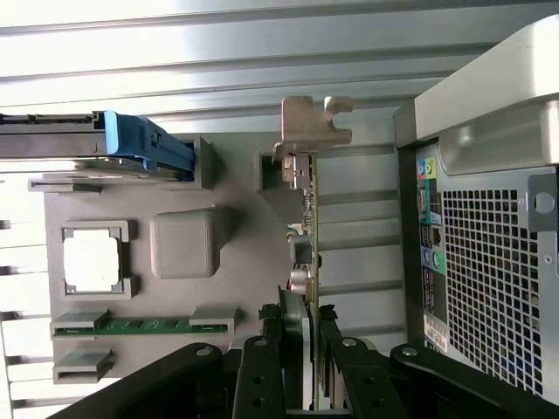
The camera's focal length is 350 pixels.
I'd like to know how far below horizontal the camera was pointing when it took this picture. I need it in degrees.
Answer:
Approx. 88°
